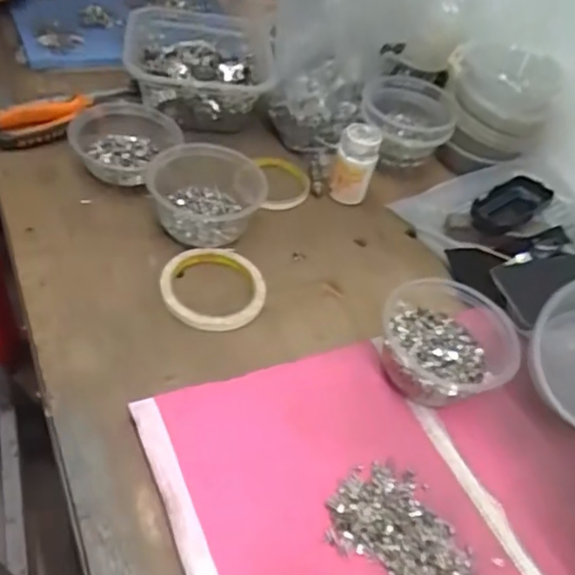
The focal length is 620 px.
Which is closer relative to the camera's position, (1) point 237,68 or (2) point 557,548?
(2) point 557,548

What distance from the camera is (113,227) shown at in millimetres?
642

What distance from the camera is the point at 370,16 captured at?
75.4 cm

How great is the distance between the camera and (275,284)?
63.3 centimetres

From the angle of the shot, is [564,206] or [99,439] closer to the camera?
[99,439]

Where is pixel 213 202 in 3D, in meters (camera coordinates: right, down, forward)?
(-0.078, -0.090, 0.659)

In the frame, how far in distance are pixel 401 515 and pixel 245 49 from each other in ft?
2.167

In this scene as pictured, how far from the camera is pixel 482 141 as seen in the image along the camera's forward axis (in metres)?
0.758

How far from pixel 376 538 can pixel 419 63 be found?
0.615m

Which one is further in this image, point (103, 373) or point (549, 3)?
point (549, 3)

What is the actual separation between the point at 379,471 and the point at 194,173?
0.363 meters

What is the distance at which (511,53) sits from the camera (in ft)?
2.391

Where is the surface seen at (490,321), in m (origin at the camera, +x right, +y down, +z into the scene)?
(0.186, 0.031, 0.573)

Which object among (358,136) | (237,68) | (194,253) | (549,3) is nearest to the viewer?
(194,253)

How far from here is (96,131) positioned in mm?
713

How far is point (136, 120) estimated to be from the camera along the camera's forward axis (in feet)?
2.329

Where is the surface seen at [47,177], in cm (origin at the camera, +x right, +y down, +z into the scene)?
(-25.9, -11.9, 67.3)

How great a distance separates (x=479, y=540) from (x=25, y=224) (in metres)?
0.493

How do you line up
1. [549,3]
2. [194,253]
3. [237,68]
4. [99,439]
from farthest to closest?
[549,3] → [237,68] → [194,253] → [99,439]

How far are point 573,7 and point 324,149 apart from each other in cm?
46.1

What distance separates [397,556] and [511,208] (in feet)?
1.450

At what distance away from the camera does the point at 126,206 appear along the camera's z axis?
2.153 feet

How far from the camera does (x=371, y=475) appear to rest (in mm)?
481
